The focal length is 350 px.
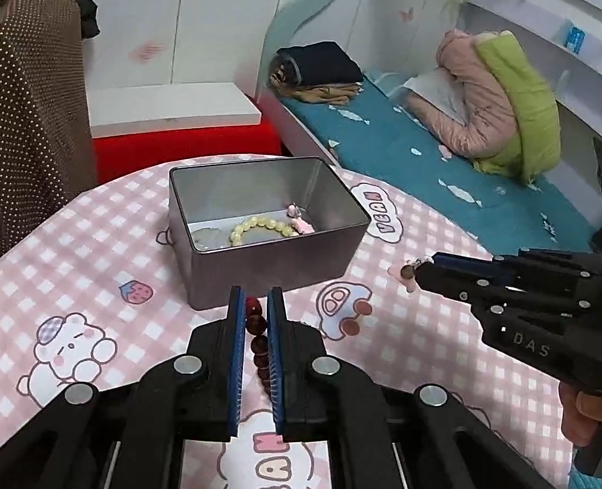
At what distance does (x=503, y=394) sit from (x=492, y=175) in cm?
123.2

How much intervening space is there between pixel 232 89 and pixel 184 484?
1364 mm

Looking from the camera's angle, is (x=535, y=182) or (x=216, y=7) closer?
(x=216, y=7)

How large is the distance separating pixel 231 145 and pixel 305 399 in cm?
118.5

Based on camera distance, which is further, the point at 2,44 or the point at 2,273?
the point at 2,44

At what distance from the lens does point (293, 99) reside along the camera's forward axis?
124.2cm

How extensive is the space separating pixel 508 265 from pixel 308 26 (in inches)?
56.12

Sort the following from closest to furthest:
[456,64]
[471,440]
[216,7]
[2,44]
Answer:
[471,440], [2,44], [216,7], [456,64]

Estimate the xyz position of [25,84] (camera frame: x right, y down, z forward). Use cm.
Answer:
(-43.2, -24.7, 38.2)

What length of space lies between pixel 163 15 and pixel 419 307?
4.157ft

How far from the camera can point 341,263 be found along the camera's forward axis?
301 mm

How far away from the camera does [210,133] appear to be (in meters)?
1.10

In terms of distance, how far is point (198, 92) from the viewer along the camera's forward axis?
3.950ft

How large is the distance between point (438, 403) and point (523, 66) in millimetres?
1560

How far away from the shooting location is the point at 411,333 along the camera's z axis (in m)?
0.29

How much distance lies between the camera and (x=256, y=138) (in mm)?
1196

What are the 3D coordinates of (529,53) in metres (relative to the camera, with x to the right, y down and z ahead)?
(1.166, -0.877, 1.258)

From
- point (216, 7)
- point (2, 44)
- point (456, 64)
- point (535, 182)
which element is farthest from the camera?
point (535, 182)

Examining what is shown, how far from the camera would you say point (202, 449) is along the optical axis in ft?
0.62

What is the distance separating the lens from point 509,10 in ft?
4.29

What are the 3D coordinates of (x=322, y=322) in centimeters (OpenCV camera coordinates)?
(1.8, 6.4, 28.2)

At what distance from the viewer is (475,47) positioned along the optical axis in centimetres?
112.1

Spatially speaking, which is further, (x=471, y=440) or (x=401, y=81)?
(x=401, y=81)
